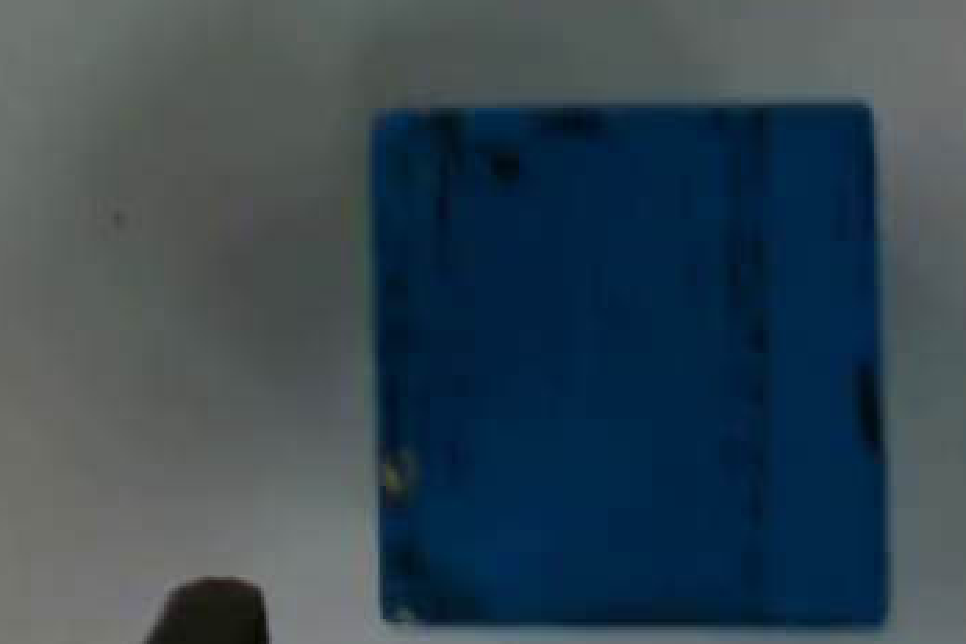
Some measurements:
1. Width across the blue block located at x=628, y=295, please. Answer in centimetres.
Somewhere near 5.0 centimetres.
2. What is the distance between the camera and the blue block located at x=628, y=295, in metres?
Close to 0.171 metres.
